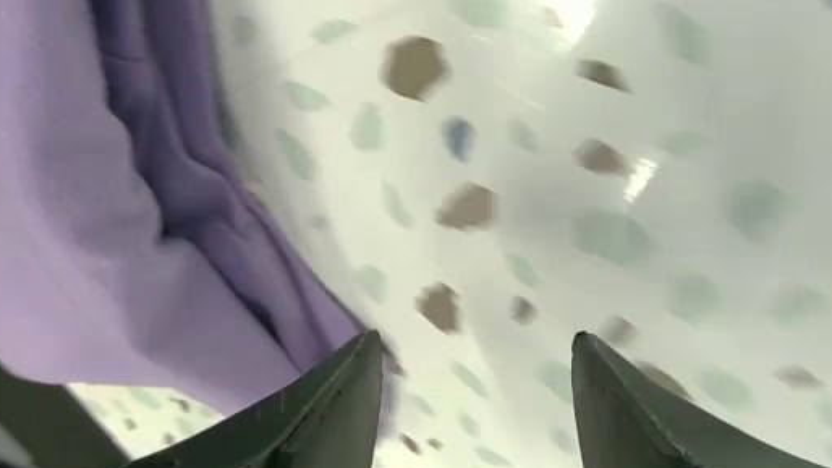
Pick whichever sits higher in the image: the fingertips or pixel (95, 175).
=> pixel (95, 175)
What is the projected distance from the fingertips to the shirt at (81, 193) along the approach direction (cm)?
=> 2.1 centimetres
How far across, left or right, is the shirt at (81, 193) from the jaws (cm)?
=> left by 8.8 centimetres
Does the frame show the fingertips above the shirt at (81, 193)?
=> no
